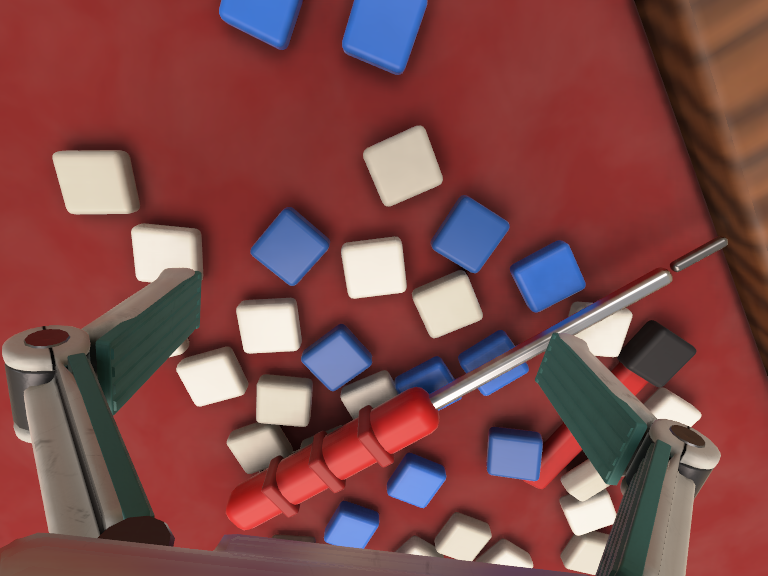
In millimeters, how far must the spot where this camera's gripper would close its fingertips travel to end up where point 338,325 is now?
46

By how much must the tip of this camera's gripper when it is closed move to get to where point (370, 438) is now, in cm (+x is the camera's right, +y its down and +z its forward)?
(-0.4, 5.7, 2.9)

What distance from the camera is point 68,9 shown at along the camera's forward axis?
165 millimetres

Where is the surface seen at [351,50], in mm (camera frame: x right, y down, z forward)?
(-13, -94, 163)

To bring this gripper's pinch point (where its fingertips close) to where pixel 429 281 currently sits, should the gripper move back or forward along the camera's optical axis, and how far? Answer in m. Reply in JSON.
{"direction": "forward", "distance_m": 0.037}

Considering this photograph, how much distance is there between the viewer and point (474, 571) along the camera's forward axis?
56mm

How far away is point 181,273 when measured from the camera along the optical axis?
0.497ft

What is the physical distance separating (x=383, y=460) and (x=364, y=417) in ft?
0.074

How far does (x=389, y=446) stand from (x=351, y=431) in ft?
0.068

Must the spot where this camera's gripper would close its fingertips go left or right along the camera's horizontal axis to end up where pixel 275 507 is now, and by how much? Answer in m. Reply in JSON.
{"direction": "left", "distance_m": 0.055}

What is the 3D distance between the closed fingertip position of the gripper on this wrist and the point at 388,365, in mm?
60

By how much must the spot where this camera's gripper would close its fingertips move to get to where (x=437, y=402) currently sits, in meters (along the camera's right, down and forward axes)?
(0.029, 0.040, 0.033)

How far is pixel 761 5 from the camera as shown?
153mm

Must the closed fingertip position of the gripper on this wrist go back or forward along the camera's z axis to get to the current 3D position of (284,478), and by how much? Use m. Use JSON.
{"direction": "forward", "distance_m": 0.042}

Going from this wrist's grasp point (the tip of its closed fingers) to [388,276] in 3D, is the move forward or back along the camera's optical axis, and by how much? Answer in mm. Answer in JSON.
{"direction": "forward", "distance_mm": 24}

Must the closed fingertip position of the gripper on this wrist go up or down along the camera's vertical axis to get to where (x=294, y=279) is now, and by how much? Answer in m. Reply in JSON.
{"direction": "up", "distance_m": 0.021}

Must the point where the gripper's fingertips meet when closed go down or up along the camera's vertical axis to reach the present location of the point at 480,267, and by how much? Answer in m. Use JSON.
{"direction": "up", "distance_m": 0.026}

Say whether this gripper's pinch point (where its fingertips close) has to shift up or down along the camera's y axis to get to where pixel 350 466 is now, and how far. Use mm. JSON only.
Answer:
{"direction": "down", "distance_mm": 73}

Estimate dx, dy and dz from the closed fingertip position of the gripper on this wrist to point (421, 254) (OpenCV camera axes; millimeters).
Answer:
(21, -33, 32)

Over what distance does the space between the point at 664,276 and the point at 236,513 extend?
241mm
